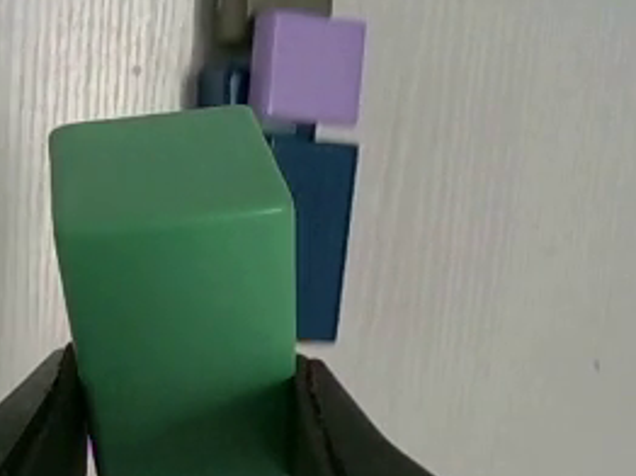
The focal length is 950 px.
- Can you tell how far the surface at (593, 299) is from the camera?
- 37.6 cm
- Looking at this photo, what's the depth of the green block at (173, 285)?
- 12.4 cm
- What depth would a depth sensor at the camera report for the surface at (120, 88)?
- 29.3 cm
- How much greater is the camera distance to the surface at (481, 372) than to the surface at (200, 168)?
- 23.2 cm
- distance camera the surface at (537, 239)
- 36.2 cm
- How far away from the viewer does the surface at (229, 399) sit?
- 13.7 cm
- distance from camera to the surface at (527, 326)?
- 36.5 cm
